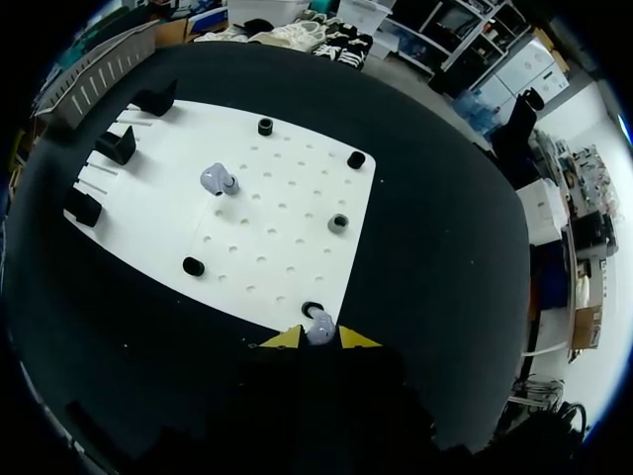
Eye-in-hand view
Prompt: Which has the larger distance to the camera, the spot at (394, 135) or the earbud seen at (318, 325)?
Response: the spot at (394, 135)

Prompt: Give me the range from the camera to the spot at (233, 333).
Response: 12.3 centimetres

Prompt: Would you say the spot at (441, 90) lies more than 100 centimetres from where the camera is? (Y/N)
Response: Y

Prompt: camera to the spot at (309, 103) distance pls
Response: 18.1 centimetres

